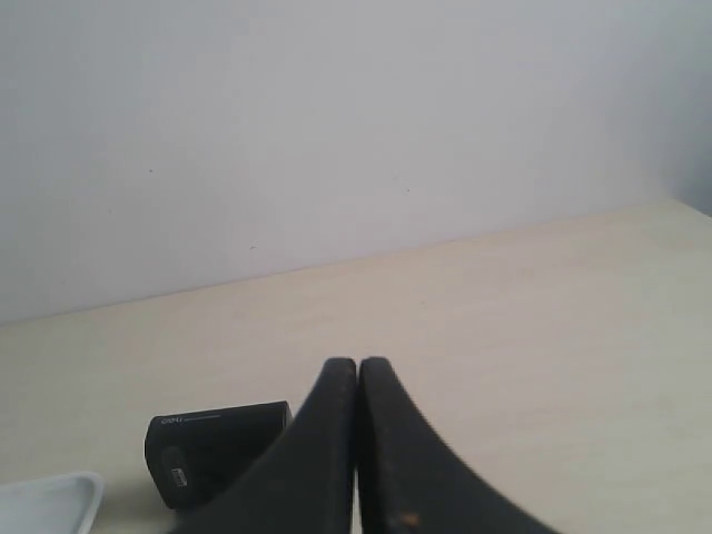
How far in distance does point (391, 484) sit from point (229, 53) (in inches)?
23.53

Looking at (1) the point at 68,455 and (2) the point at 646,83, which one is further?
(2) the point at 646,83

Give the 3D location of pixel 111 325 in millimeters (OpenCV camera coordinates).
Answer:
(-293, 97, 667)

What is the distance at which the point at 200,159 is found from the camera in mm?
650

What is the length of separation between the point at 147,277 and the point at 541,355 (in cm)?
49.4

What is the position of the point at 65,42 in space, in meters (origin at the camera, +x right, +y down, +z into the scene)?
(-0.307, -0.214, 0.587)

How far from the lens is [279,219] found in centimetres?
68.9

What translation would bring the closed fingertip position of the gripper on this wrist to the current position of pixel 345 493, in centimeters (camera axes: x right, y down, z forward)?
(-0.3, -0.1, -4.8)

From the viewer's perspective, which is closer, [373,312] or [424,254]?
[373,312]

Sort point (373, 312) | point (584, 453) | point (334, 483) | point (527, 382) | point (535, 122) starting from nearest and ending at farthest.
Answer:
point (334, 483) < point (584, 453) < point (527, 382) < point (373, 312) < point (535, 122)

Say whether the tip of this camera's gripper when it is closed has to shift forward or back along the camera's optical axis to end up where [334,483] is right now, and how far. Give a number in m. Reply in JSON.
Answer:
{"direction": "back", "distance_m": 0.049}

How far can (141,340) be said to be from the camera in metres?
0.621

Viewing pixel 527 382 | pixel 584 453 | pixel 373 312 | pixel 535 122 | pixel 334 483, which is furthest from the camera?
pixel 535 122

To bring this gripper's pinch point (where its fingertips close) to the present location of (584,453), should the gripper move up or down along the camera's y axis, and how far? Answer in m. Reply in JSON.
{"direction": "down", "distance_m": 0.107}

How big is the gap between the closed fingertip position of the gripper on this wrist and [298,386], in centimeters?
38.7

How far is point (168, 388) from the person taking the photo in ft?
1.724

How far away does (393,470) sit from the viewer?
75 millimetres

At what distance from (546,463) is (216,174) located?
0.473 metres

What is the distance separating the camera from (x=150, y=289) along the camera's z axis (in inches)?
28.40

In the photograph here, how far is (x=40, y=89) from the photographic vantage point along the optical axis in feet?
1.991

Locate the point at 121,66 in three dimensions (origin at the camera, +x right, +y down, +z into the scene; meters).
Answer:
(-0.253, -0.194, 0.600)

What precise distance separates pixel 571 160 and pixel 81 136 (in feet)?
1.900

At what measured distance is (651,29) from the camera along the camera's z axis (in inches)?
24.15

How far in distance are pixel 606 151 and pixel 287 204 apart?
39.6 cm

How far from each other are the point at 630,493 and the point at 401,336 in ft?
0.791

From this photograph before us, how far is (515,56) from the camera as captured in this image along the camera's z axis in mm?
618
